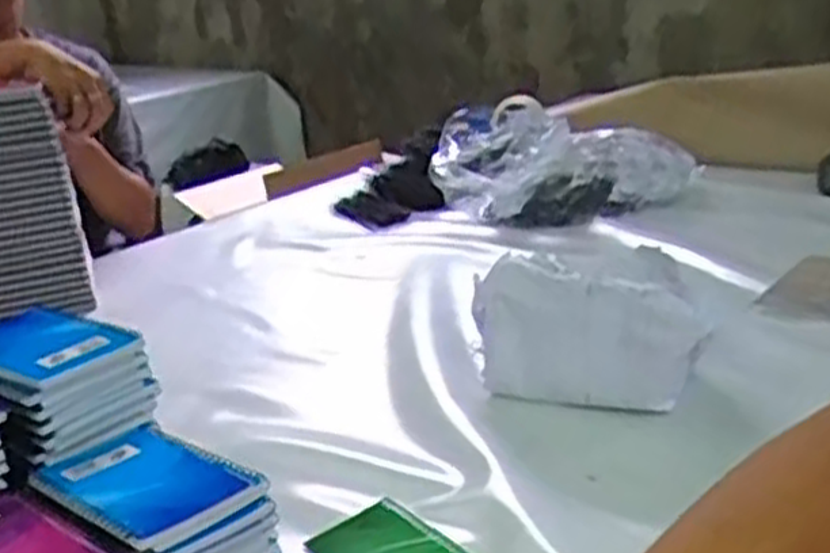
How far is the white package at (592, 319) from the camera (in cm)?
84.6
